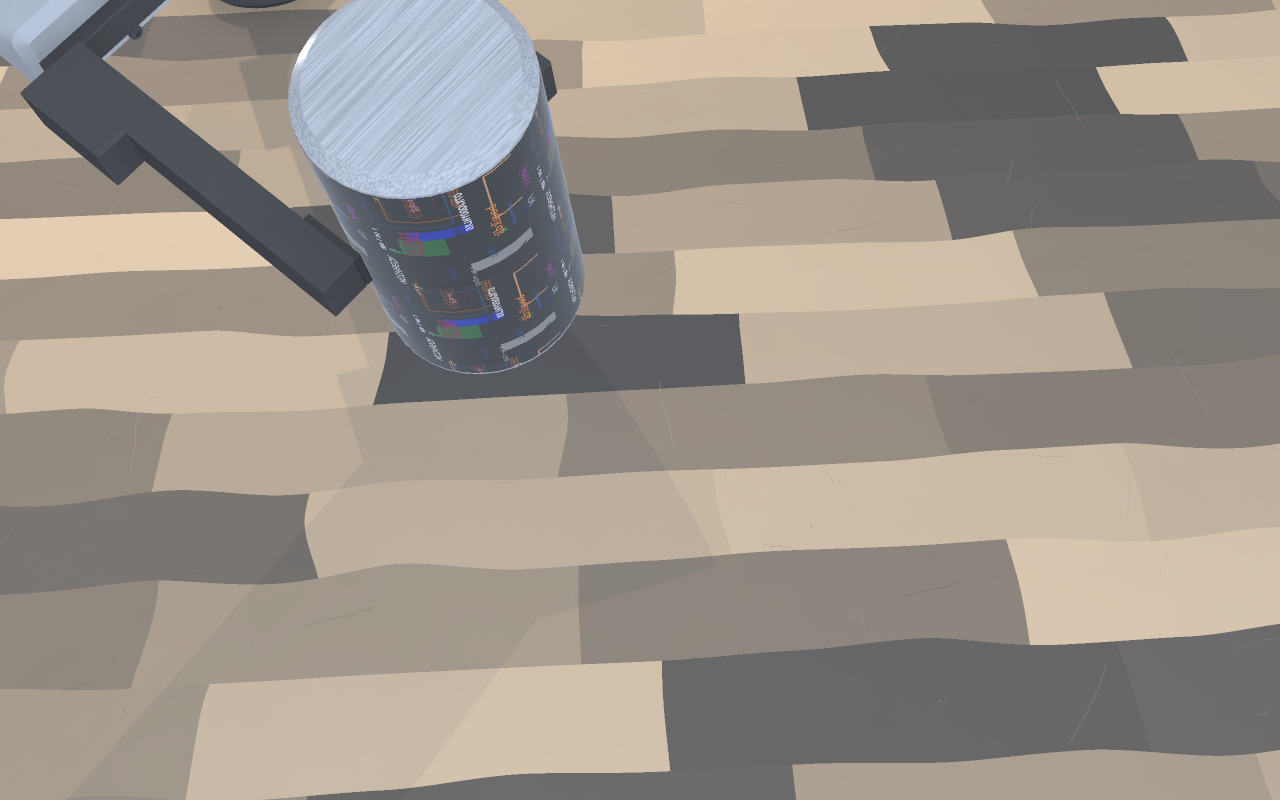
Operator: Determine whether the spot at column 530, row 336 or the can located at column 444, row 175 is closer to the camera.
Robot: The can located at column 444, row 175.
Operator: Which sits closer to the camera, the spot at column 420, row 352 or the spot at column 716, row 117, in this frame?
Robot: The spot at column 420, row 352.
Operator: From where the camera is, is the spot at column 745, row 6 the more distant one compared to the spot at column 475, row 67?
Robot: Yes.
Operator: The spot at column 475, row 67 from the can located at column 444, row 175, distance, in cm? Roughly is fine. Spell it out.
Robot: Three centimetres.
Operator: Would you say the spot at column 504, row 25 is behind the spot at column 431, row 434, depth-wise, from the camera's view?
Robot: No.
